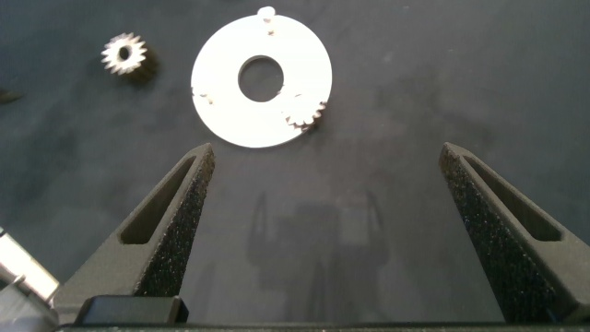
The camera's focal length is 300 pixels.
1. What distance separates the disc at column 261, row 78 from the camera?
Approximately 30.5 centimetres
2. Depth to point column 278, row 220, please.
Approximately 28.7 centimetres
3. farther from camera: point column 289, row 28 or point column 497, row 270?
Point column 289, row 28
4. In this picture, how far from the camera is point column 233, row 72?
Approximately 30.1 centimetres
